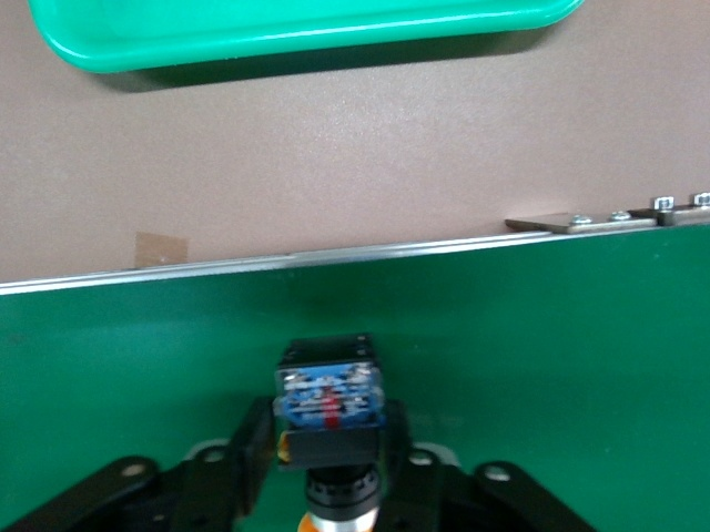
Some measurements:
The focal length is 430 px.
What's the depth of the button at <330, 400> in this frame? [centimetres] 14.8
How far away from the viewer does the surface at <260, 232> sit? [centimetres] 23.1
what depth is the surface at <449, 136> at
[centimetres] 21.8
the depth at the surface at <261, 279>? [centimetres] 16.3
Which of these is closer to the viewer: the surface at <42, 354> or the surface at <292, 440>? surface at <292, 440>
